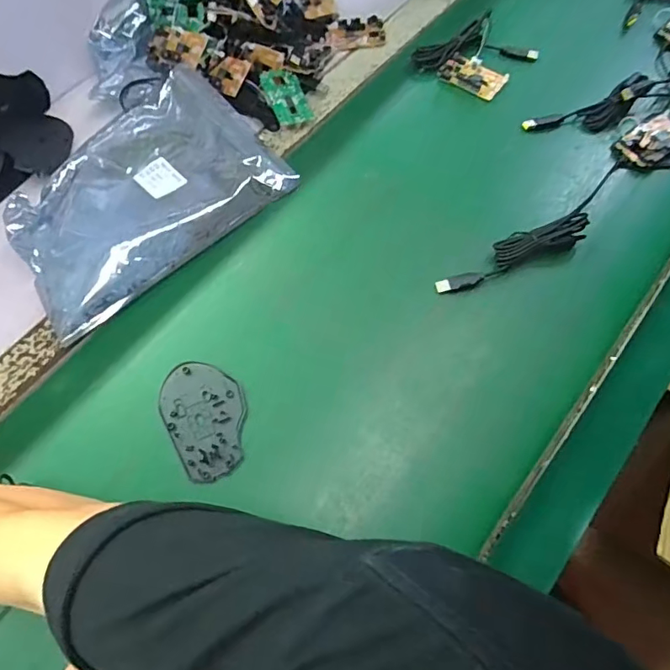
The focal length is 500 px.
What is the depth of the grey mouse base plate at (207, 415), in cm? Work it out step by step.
Edge pixels: (200, 362), (200, 484)
Actual span ≈ 11.2 cm
Span in pixels = 484 − 362 = 122 px
Depth = focal length × actual span ÷ span in pixels = 500 × 11.2 ÷ 122 = 45.9 cm
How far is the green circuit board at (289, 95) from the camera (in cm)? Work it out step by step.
Edge pixels: (272, 70), (297, 126)
Actual span ≈ 7.3 cm
Span in pixels = √((297 − 272)² + (126 − 70)²) = 61 px
Depth = focal length × actual span ÷ span in pixels = 500 × 7.3 ÷ 61 = 59.8 cm
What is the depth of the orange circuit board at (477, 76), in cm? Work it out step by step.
Edge pixels: (442, 64), (501, 90)
Actual span ≈ 8.1 cm
Span in pixels = √((501 − 442)² + (90 − 64)²) = 64 px
Depth = focal length × actual span ÷ span in pixels = 500 × 8.1 ÷ 64 = 63.3 cm
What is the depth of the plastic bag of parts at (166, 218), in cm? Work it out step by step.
Edge pixels: (35, 287), (255, 131)
Actual span ≈ 28.8 cm
Span in pixels = √((255 − 35)² + (287 − 131)²) = 270 px
Depth = focal length × actual span ÷ span in pixels = 500 × 28.8 ÷ 270 = 53.3 cm
